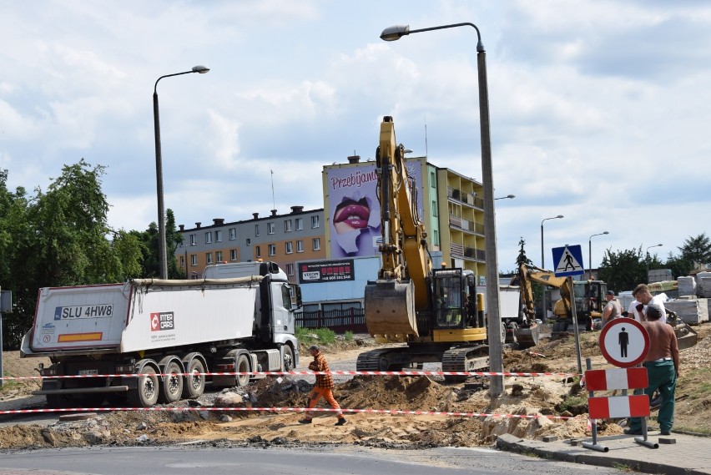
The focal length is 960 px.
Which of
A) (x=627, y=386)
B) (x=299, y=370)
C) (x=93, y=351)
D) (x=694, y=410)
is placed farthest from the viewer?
(x=299, y=370)

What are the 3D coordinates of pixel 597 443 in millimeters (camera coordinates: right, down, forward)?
(2926, 2496, 11625)

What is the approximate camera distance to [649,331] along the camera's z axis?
40.0ft

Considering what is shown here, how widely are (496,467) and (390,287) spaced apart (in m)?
9.39

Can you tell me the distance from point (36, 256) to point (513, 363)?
19.9 metres

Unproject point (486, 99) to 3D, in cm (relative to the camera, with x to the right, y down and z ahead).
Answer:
(242, -253, 1766)

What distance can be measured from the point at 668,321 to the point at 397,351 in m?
6.80

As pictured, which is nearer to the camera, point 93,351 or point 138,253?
point 93,351

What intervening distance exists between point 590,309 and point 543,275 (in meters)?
7.31

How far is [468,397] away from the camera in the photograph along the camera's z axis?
19250 mm

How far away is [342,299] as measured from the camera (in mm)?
74688

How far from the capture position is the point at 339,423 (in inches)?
637

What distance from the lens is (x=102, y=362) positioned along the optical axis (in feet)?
65.6

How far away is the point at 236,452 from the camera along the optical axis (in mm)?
13141

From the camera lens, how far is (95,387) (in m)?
20.0

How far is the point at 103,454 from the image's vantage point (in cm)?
1366

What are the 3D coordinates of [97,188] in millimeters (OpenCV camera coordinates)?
(-10528, -2007, 39125)

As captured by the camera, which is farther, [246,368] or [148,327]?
[246,368]

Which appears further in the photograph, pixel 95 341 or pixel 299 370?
pixel 299 370

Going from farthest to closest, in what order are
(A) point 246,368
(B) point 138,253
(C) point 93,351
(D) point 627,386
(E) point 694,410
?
(B) point 138,253, (A) point 246,368, (C) point 93,351, (E) point 694,410, (D) point 627,386

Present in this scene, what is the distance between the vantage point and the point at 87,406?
21.2m

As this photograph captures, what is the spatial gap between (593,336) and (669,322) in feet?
46.5

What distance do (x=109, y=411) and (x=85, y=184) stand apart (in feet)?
70.9
